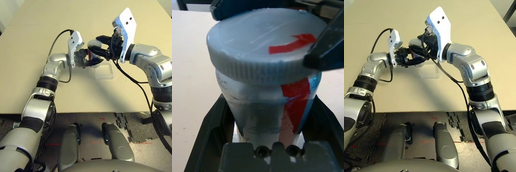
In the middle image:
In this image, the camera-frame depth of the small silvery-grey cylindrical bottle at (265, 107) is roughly seven centimetres.
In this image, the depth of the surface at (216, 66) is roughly six centimetres.
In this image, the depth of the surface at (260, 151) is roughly six centimetres.
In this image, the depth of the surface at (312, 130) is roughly eight centimetres.
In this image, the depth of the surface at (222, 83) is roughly seven centimetres.
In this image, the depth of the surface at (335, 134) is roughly seven centimetres.
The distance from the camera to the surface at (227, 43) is six centimetres.
